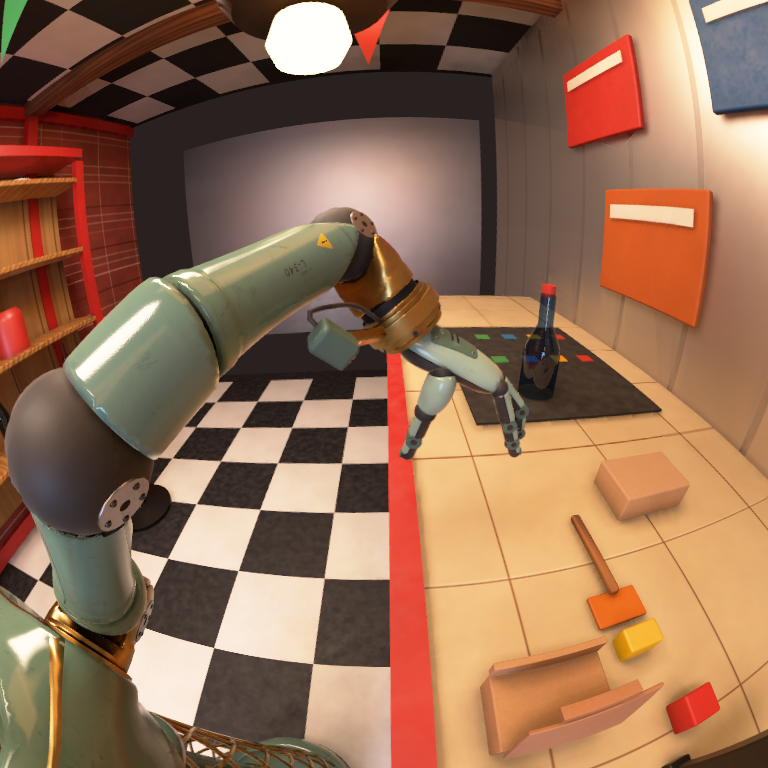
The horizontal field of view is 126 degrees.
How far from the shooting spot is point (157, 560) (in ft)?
4.806

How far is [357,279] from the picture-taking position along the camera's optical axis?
0.243 m

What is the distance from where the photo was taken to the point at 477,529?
554 millimetres

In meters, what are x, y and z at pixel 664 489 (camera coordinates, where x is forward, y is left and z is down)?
(0.492, -0.534, 0.201)

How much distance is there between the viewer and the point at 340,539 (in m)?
1.698

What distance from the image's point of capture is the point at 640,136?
0.848m

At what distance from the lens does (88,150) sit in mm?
1784

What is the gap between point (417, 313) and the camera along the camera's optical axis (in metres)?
0.235

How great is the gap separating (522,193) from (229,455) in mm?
2885

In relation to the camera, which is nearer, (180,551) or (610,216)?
(610,216)

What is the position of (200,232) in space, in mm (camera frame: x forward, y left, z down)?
(4281, 2683, -2215)

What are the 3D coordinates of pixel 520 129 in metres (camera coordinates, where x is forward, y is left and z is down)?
(1.925, -0.991, -1.848)

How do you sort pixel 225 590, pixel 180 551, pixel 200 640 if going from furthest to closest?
pixel 180 551
pixel 225 590
pixel 200 640

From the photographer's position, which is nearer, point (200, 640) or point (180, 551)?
point (200, 640)

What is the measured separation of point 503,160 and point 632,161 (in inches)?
68.21

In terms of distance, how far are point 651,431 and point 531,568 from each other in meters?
0.601

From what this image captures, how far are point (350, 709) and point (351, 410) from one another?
2.258 meters

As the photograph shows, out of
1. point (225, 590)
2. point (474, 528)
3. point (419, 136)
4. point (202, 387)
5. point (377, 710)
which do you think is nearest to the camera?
point (202, 387)

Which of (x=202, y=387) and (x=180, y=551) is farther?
(x=180, y=551)

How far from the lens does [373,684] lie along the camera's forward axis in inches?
39.04

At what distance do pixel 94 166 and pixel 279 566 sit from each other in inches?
140.95

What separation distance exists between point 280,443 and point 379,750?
2096mm

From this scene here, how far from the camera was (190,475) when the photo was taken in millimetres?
2140
